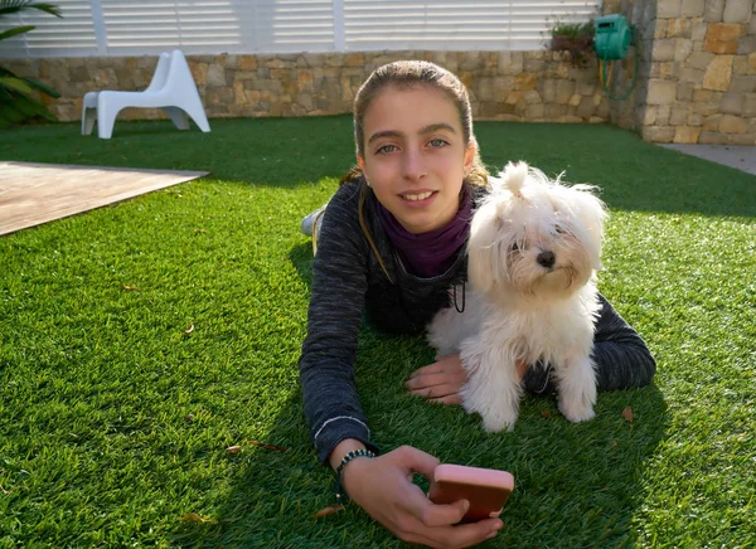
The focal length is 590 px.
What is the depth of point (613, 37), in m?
3.185
